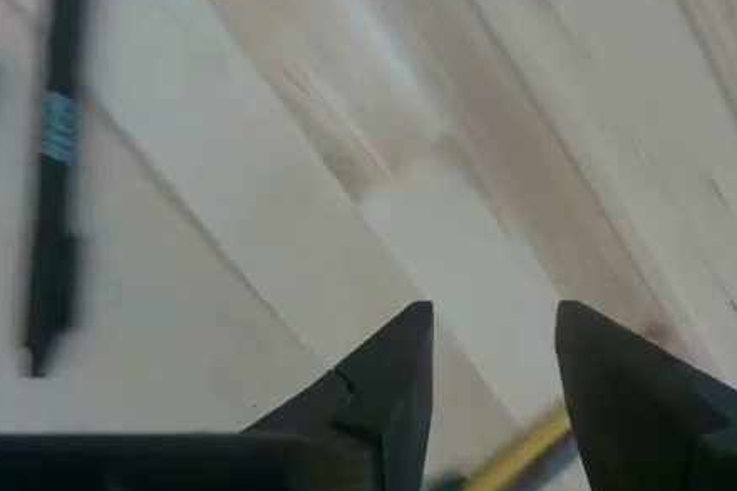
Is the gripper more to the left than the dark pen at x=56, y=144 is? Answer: No.
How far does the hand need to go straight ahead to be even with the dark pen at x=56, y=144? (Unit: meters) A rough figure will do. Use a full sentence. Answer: Projected onto the approach axis, the distance from the fingertips to the dark pen at x=56, y=144 comes to 0.06 meters.
